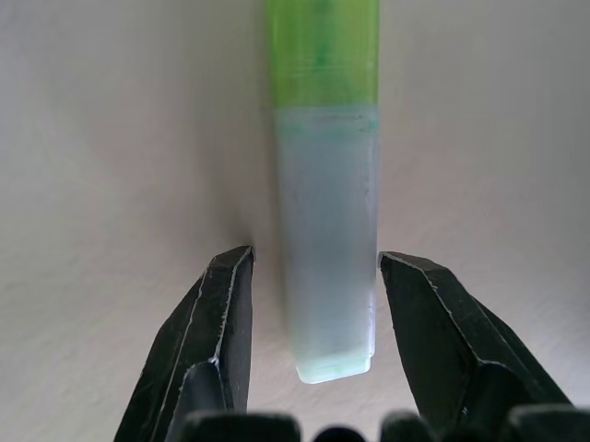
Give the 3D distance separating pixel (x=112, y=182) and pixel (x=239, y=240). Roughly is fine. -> 4cm
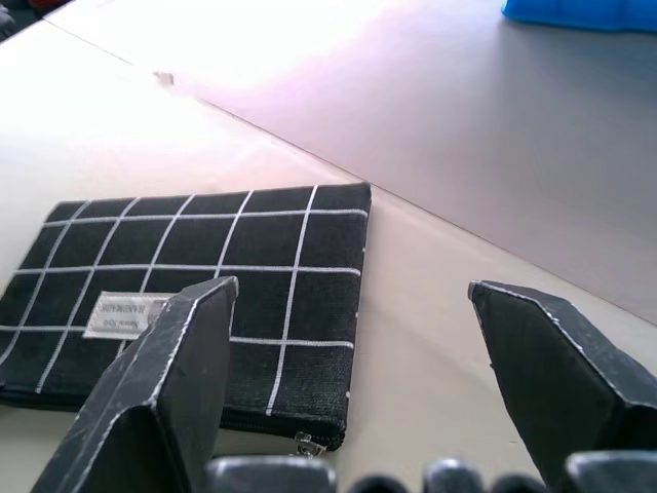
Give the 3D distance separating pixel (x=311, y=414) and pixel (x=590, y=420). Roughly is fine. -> 12cm
